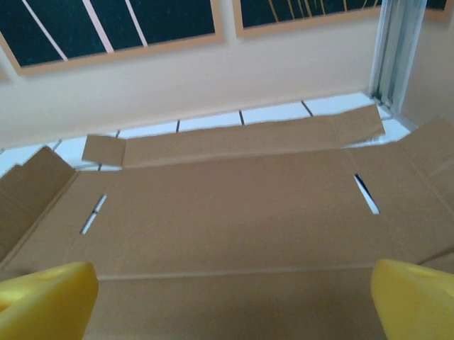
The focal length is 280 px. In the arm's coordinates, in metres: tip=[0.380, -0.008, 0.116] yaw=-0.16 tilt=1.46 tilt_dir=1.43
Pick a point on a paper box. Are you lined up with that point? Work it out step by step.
Paper box: at (234, 212)
Going straight down, the gripper lands: below the image
Gap right in the image ≈ -0.011 m
Gap up in the image ≈ 0.145 m
Image right, in the arm's axes = (cos(yaw), sin(yaw)) = (cos(-0.16), sin(-0.16)) = (0.987, -0.159)
Image up, in the arm's axes = (-sin(yaw), cos(yaw)) = (0.159, 0.987)
Move = gap right * image right + gap up * image up = -0.011 * (0.987, -0.159) + 0.145 * (0.159, 0.987) = (0.012, 0.145) m
Target = tip + move = (0.380, -0.008) + (0.012, 0.145) = (0.392, 0.137) m
Distance to move = sqrt(0.012^2 + 0.145^2) = 0.145 m
Lined up (within 0.02 m)? 0.145 >= 0.02, so no
